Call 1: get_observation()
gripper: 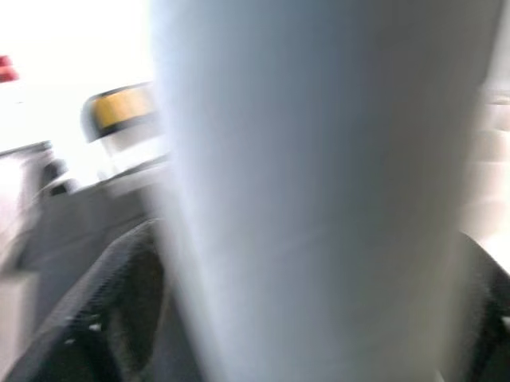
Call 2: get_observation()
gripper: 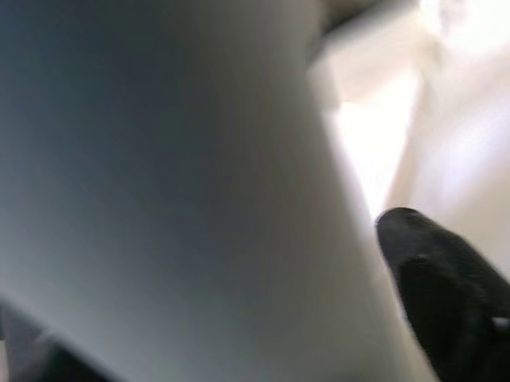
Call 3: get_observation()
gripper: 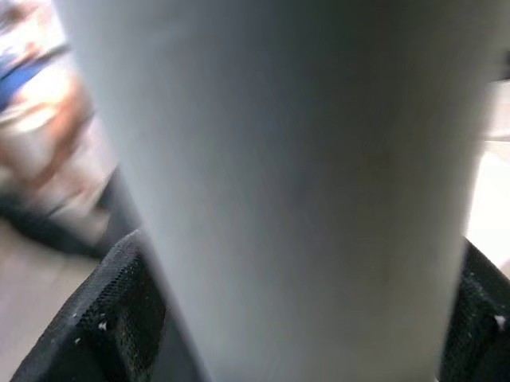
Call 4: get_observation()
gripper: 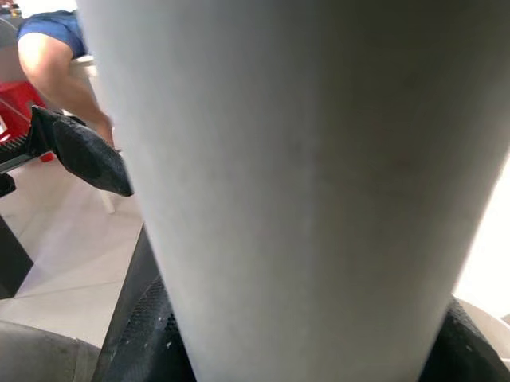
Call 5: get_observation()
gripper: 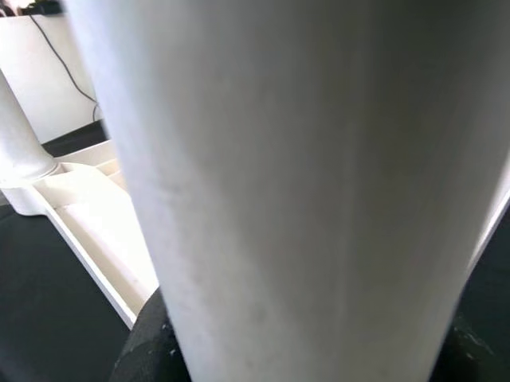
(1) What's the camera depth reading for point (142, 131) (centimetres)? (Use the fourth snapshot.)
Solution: 4.6
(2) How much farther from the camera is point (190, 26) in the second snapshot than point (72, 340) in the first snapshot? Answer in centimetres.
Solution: 3.9
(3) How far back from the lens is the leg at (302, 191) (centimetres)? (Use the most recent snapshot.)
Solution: 4.3
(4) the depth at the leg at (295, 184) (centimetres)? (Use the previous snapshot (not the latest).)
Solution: 4.4
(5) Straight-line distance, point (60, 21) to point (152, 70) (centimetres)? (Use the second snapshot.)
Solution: 2.1
